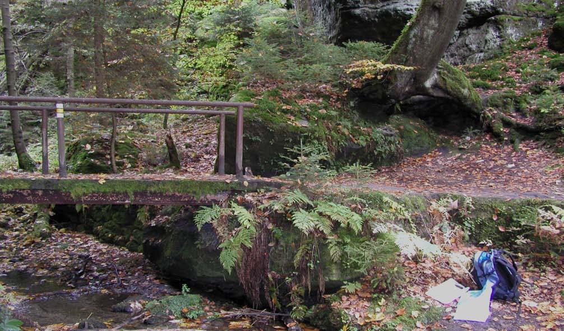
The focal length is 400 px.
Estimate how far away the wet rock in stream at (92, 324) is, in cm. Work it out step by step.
Edge pixels: (77, 325), (106, 325)
True span ≈ 38.8 cm
Span in pixels = 106 - 77 = 29 px
Depth = focal length * true span / span in pixels = 400 * 38.8 / 29 = 535.2 cm
